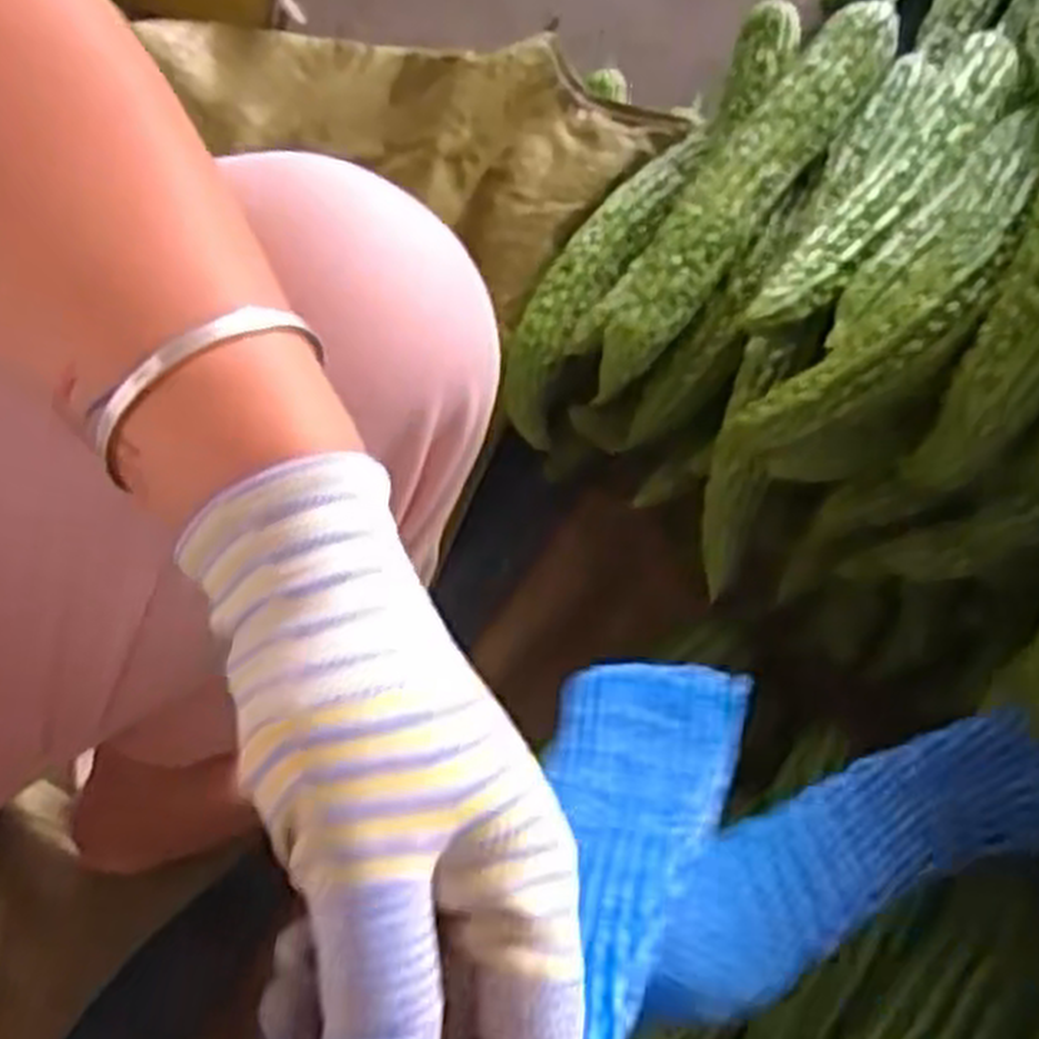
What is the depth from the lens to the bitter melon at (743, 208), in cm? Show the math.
Edge pixels: (893, 6), (595, 391)
Actual size across the view: about 29.9 cm
Size in pixels = sqrt((893 - 595)^2 + (391 - 6)^2) = 487 px
Focal length: about 1130 px
Depth = focal length * actual size / size in pixels = 1130 * 29.9 / 487 = 69.4 cm
